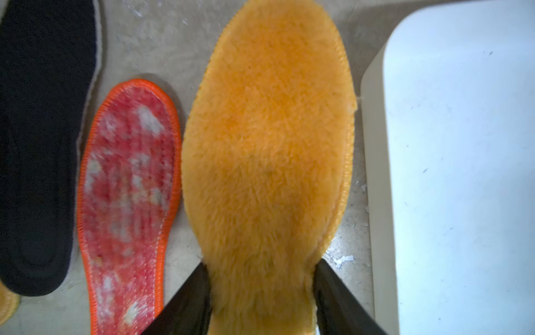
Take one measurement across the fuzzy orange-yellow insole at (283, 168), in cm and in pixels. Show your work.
True size ~ 7.6 cm
Endpoints: (182, 161), (351, 174)
Apparent size = sqrt((351 - 182)**2 + (174 - 161)**2) = 169 px
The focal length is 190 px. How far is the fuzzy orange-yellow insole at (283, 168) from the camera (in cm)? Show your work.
Distance from the camera = focal length * true size / apparent size = 190 * 7.6 / 169 = 8.5 cm
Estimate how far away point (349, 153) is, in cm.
8.2
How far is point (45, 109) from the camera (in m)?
0.137
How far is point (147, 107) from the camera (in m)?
0.134
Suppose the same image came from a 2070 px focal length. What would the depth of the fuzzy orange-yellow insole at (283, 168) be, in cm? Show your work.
Distance from the camera = focal length * true size / apparent size = 2070 * 7.6 / 169 = 93.1 cm
